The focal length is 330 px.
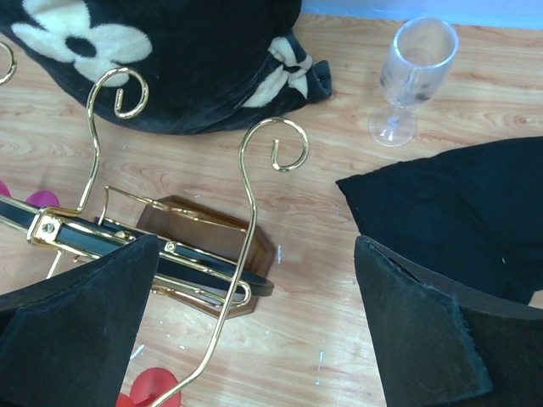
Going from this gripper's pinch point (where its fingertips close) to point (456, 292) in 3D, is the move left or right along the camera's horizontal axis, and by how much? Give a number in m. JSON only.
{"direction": "right", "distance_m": 0.055}

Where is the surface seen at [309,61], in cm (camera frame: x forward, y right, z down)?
(44.2, 5.4, -18.8)

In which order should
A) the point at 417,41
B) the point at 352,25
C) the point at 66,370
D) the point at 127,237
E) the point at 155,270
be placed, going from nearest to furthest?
the point at 66,370
the point at 155,270
the point at 127,237
the point at 417,41
the point at 352,25

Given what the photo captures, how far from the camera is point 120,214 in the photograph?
1.727ft

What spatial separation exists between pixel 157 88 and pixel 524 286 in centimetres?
46.8

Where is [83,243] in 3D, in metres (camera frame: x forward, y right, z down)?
(0.205, -0.116, 0.027)

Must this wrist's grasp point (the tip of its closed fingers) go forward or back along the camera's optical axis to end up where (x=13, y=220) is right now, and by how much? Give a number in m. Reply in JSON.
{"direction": "forward", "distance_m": 0.062}

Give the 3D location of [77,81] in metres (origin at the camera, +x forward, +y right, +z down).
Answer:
(0.347, -0.203, -0.127)

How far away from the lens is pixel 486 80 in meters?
0.479

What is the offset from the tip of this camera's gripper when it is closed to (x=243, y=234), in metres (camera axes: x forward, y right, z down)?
(0.322, -0.029, 0.028)

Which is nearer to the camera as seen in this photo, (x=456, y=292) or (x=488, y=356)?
(x=488, y=356)

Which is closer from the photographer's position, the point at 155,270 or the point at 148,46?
the point at 155,270

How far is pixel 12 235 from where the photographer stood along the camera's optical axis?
55.1 centimetres

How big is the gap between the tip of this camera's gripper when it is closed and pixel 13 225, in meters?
0.169

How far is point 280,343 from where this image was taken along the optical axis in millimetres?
437

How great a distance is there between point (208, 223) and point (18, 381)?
413 mm

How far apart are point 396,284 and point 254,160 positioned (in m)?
0.421

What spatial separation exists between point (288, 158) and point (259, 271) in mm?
175

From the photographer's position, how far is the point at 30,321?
0.232 feet

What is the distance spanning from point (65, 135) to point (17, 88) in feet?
0.549

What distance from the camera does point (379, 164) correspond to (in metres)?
0.475

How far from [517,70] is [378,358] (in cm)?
53.9

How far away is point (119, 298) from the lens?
11.3cm

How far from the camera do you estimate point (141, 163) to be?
0.544 m

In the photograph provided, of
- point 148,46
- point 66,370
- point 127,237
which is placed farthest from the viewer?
point 148,46

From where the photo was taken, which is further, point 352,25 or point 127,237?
point 352,25

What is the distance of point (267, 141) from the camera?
515 millimetres
